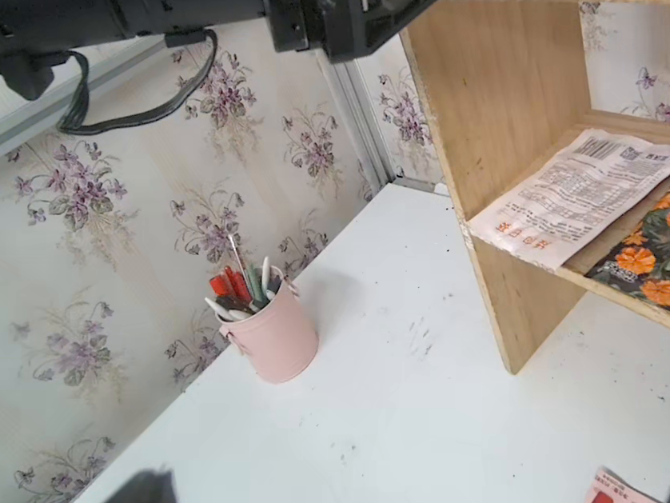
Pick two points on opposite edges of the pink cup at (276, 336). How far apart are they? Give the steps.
True span ≈ 8.7 cm
Edges: (247, 356), (307, 316)
Span in the image = √((307 − 247)² + (356 − 316)²) = 72 px
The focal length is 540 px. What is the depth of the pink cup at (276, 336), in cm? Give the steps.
Depth = focal length × true span ÷ span in the image = 540 × 8.7 ÷ 72 = 65.2 cm
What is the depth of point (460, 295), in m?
0.732
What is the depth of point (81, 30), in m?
0.213
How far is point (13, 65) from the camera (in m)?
0.215
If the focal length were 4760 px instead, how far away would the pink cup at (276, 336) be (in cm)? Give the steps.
Depth = focal length × true span ÷ span in the image = 4760 × 8.7 ÷ 72 = 575.2 cm
